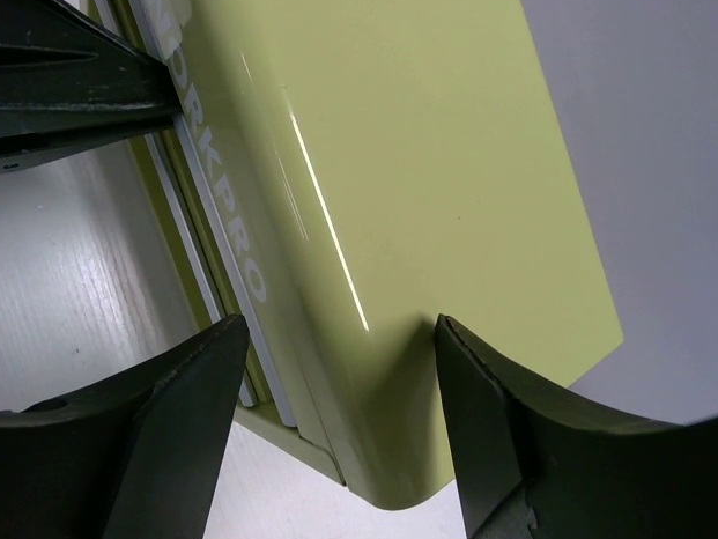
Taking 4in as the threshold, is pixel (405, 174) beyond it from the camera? Yes.
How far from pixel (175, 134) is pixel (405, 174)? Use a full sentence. Pixel (405, 174) and pixel (175, 134) sit about 5.7in from each other.
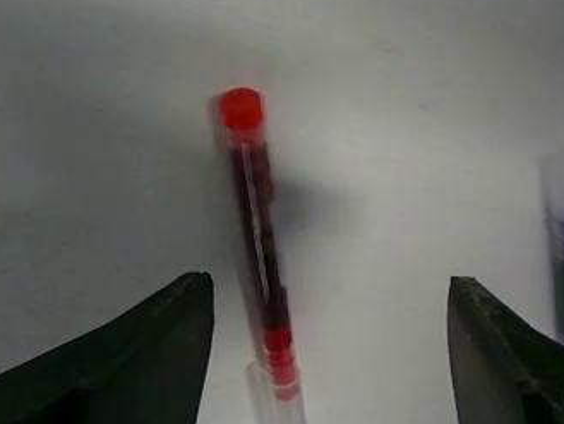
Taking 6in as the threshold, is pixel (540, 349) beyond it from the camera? No.
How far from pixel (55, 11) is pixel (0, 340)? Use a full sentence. Pixel (0, 340) and pixel (55, 11) sit about 3.2in from each other.
